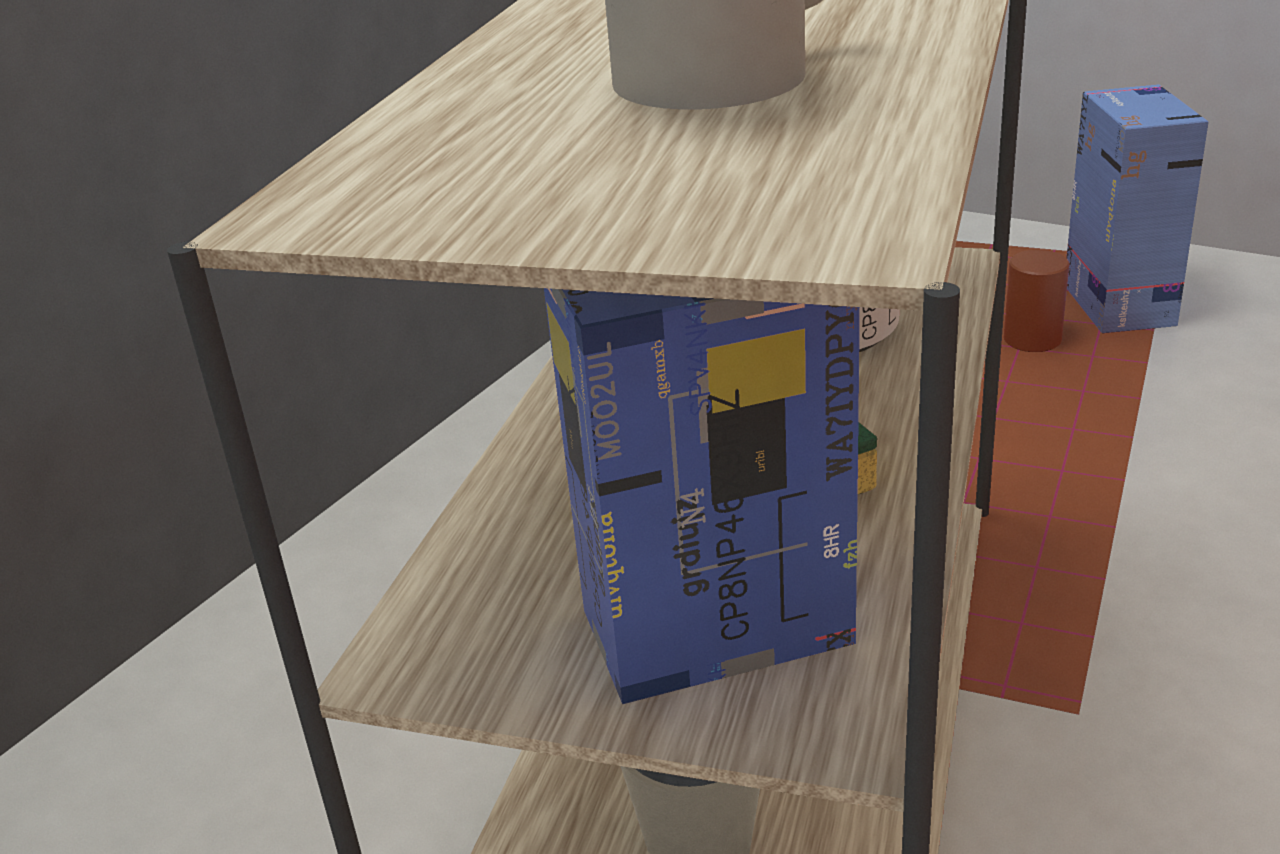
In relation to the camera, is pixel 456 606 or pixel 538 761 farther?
pixel 538 761

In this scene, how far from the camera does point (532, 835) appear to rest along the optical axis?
690 millimetres

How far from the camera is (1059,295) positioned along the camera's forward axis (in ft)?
3.507

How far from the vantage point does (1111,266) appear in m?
1.079

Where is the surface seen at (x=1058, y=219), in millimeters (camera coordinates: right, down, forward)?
(472, -234, 1504)

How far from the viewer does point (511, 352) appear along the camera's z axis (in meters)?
1.570

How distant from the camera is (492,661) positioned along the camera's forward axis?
522mm

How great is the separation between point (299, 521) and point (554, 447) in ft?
2.419

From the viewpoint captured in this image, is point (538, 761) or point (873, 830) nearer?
point (873, 830)

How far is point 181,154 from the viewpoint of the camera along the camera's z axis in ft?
3.623

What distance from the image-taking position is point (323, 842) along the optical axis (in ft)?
2.315

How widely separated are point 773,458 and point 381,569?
1.667 ft

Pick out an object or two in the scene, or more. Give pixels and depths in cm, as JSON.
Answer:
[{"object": "box", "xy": [1133, 206], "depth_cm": 105.3}]

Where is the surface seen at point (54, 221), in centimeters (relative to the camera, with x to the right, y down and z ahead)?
(-44.7, -15.7, 101.7)

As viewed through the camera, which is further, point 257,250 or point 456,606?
point 456,606

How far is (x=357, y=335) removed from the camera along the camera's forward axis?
1336 millimetres

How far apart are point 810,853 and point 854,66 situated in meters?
0.384

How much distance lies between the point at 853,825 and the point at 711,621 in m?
0.248
